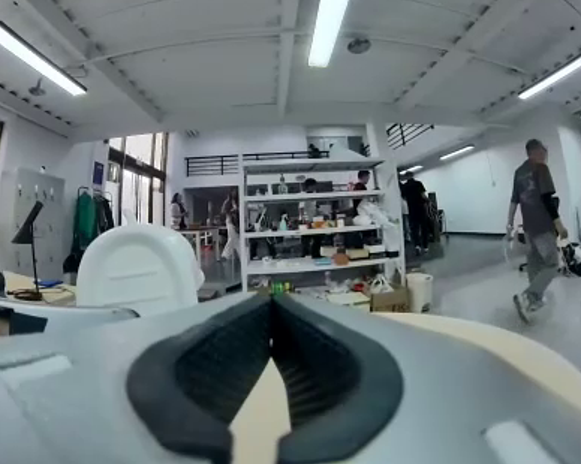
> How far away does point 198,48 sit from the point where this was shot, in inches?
About 63.8 in.
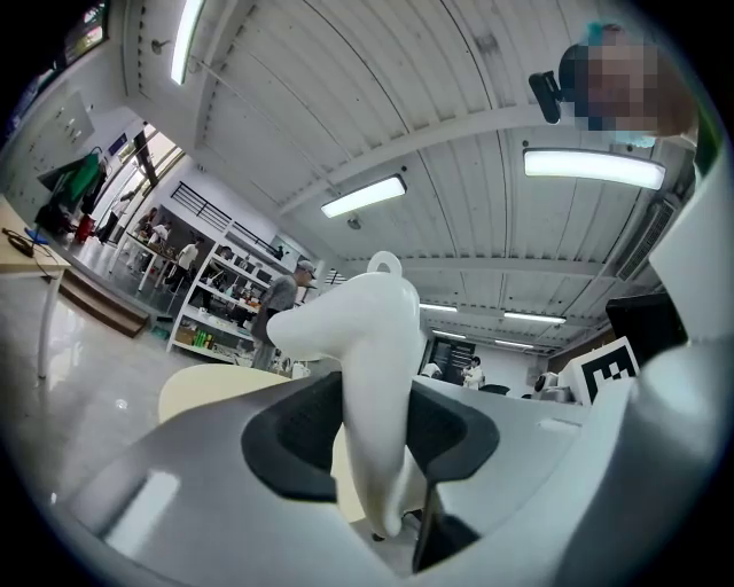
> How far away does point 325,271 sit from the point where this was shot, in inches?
About 152.3 in.
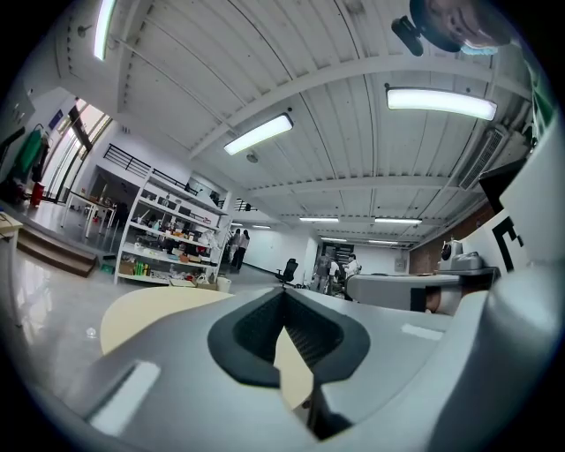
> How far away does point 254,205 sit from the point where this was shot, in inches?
About 168.4 in.
